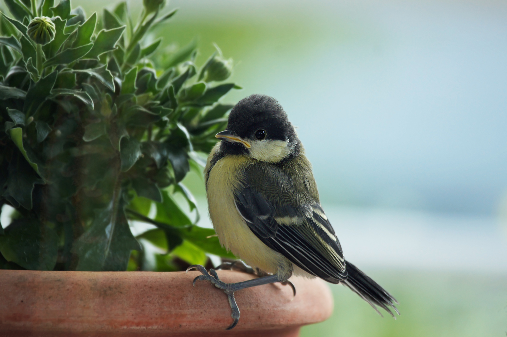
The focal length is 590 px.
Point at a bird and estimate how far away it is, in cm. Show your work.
Pixel: (274, 207)
Opposite edges: (229, 114), (381, 315)
Apparent size = √((381 - 229)² + (315 - 114)²) = 252 px
Physical size ≈ 10.0 cm
Distance = focal length · physical size / apparent size = 590 · 10.0 / 252 = 23.4 cm
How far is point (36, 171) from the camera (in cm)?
20.7
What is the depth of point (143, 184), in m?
0.236
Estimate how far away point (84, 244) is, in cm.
21.8
